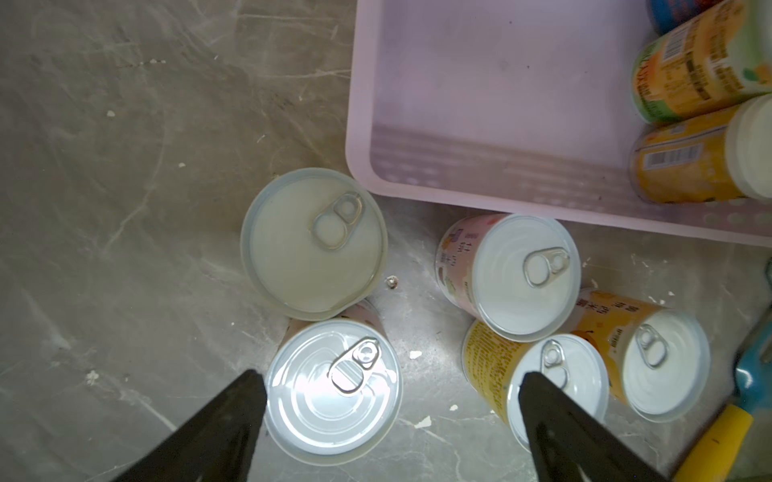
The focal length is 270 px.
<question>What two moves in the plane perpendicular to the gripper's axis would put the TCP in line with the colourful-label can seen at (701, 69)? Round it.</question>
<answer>Right by 0.24 m, then up by 0.10 m.</answer>
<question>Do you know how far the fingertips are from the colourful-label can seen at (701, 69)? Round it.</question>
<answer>0.31 m.</answer>
